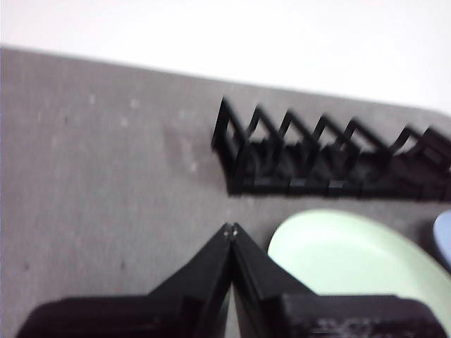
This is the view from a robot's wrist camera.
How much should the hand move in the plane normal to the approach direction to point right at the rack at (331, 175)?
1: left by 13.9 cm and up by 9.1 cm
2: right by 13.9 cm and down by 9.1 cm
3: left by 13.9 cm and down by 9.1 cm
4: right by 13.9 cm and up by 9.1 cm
2
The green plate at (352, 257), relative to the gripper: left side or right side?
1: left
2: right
2
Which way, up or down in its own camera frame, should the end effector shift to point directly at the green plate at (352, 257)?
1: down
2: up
1
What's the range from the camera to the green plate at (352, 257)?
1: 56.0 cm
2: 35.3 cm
2
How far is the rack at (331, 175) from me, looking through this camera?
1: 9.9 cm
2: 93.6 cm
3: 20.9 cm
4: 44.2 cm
4
